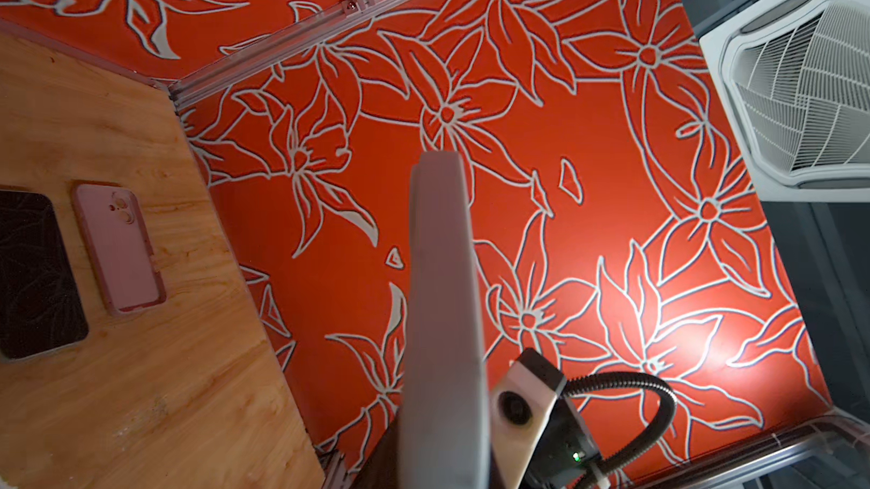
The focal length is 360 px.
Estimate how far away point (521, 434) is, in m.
0.212
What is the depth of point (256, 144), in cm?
71.8
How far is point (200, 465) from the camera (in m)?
0.431
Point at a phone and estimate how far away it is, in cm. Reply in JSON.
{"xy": [29, 300], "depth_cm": 32.5}
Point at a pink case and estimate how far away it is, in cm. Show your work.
Position in the image: (108, 211)
Opposite edges: (100, 184), (138, 309)
Size in pixels = √((138 − 100)² + (309 − 184)²) = 131 px
True size ≈ 14.9 cm
Depth = focal length × true size / size in pixels = 360 × 14.9 / 131 = 40.9 cm
